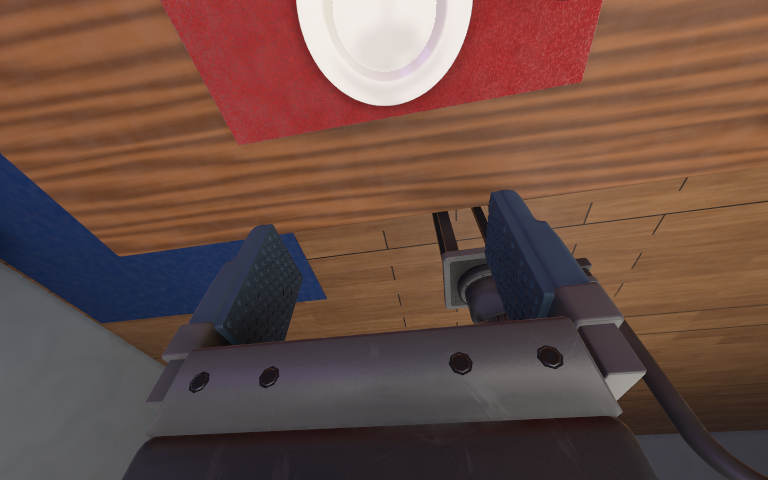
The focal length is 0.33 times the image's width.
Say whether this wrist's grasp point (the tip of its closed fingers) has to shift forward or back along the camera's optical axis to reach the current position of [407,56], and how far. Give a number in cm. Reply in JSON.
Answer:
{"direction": "forward", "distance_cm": 32.9}

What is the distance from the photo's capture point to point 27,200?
1568 mm

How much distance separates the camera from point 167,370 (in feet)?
0.26

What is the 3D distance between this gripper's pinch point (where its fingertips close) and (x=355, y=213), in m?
0.57

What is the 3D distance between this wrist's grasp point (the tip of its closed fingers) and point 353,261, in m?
1.78

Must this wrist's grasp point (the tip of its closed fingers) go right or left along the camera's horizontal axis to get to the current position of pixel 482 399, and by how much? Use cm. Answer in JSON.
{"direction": "right", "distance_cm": 1.9}

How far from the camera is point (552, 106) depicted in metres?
0.52

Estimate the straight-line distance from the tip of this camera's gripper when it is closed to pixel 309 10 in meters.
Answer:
0.46

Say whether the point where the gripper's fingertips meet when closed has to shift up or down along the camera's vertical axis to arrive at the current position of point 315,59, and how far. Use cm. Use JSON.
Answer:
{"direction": "up", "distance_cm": 29.5}

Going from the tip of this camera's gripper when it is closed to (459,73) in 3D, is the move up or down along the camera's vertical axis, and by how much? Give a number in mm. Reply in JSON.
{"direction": "up", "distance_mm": 289}

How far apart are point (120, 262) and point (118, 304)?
58.6 cm

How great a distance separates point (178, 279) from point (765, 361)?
219.12 inches

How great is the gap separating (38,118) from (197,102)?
12.85 inches

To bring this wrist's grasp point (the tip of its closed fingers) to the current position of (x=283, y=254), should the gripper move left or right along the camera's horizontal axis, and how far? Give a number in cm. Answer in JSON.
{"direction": "left", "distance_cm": 4.7}

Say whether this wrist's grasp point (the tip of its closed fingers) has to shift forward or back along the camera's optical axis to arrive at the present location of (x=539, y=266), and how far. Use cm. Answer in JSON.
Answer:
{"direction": "back", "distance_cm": 5.0}

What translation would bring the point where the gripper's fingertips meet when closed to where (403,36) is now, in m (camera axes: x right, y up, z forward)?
(0.031, 0.325, 0.311)

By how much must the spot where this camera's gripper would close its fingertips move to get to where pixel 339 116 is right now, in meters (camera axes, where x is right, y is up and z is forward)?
(-0.085, 0.236, 0.398)

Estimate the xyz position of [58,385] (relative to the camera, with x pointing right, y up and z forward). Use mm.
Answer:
(-2497, -1116, 2126)

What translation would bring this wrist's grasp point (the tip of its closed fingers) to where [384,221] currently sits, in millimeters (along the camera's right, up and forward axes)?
(3, 111, 1535)

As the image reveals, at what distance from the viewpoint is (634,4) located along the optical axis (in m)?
0.43
